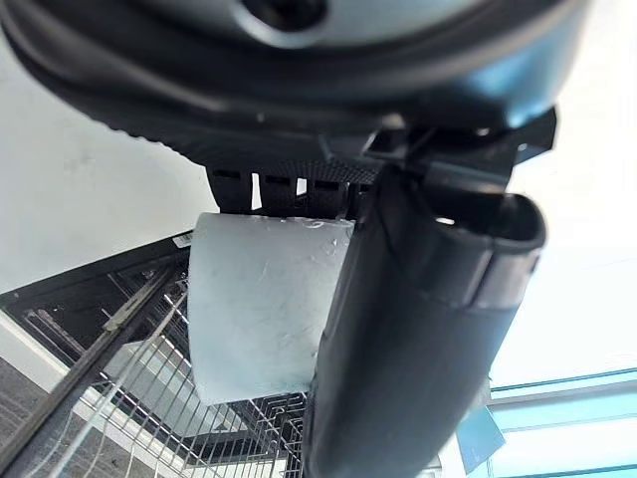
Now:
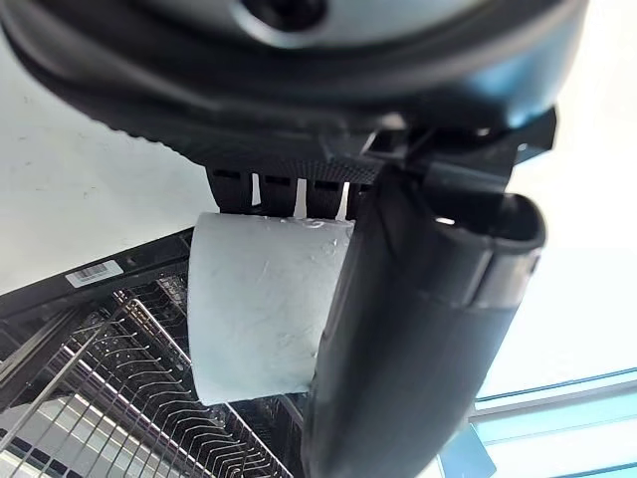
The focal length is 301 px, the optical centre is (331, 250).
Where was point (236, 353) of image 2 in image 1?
moved
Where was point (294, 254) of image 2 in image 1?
moved
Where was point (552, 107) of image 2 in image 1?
on the gripper
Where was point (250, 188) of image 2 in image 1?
on the gripper
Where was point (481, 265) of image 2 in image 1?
on the gripper
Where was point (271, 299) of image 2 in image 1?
moved
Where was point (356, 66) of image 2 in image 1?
on the gripper
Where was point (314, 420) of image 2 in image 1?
on the gripper
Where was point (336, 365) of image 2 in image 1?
on the gripper
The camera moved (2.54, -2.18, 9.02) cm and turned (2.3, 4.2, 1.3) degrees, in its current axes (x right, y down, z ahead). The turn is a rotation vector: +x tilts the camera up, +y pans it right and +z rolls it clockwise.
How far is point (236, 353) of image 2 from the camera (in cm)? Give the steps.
In image 1: it moved, so can't triangulate
Estimated depth ≈ 9.6 cm
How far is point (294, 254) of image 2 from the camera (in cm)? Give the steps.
In image 1: it moved, so can't triangulate
Estimated depth ≈ 10.2 cm
